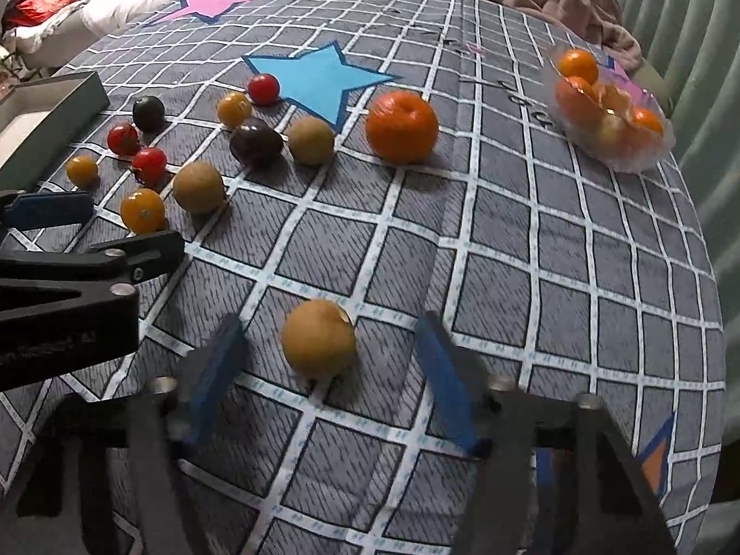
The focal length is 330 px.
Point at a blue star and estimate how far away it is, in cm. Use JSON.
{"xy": [317, 79], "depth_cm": 22.8}
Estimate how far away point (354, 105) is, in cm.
20.7
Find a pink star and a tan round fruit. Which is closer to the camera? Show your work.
Pink star: at (206, 6), depth ≈ 38.4 cm
Tan round fruit: at (317, 335), depth ≈ 10.2 cm
Comparison: 10.2 < 38.4
Closer: tan round fruit
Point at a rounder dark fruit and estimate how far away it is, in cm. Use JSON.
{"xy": [149, 116], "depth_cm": 19.2}
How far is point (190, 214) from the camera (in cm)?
15.8
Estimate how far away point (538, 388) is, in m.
0.106
